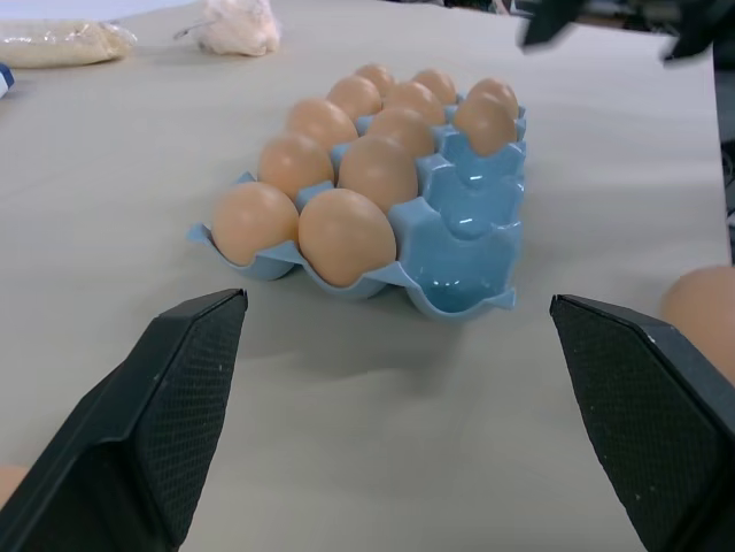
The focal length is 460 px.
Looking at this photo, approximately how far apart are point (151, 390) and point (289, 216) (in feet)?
0.442

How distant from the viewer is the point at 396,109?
24.2cm

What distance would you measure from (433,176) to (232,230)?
101 mm

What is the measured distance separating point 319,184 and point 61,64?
45.7 cm

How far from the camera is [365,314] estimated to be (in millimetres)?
200

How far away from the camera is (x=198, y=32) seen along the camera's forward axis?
522mm

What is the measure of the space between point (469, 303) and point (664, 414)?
4.85 inches

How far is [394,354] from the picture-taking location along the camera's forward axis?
181 mm

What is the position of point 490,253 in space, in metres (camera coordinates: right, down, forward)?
(0.054, -0.010, 0.193)

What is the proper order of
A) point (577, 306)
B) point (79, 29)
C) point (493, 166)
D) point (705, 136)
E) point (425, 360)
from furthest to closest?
point (79, 29) → point (705, 136) → point (493, 166) → point (425, 360) → point (577, 306)

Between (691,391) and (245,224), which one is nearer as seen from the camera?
(691,391)

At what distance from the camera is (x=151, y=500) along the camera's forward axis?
6.1 centimetres

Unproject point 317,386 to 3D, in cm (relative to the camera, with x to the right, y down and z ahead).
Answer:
(-1.8, 4.2, 17.0)

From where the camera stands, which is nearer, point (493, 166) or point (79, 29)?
point (493, 166)

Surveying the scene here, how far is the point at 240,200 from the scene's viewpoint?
0.184 m

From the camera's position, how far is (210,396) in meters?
0.080

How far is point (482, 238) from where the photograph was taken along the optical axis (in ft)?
0.651

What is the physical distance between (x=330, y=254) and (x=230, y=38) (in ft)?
1.499

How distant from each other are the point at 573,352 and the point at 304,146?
162mm

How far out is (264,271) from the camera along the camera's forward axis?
7.95 inches

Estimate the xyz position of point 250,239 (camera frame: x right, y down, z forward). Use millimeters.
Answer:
(-46, -15, 182)

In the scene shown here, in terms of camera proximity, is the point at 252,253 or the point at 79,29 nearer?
the point at 252,253

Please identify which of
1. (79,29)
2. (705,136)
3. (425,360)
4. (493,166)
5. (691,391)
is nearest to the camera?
(691,391)
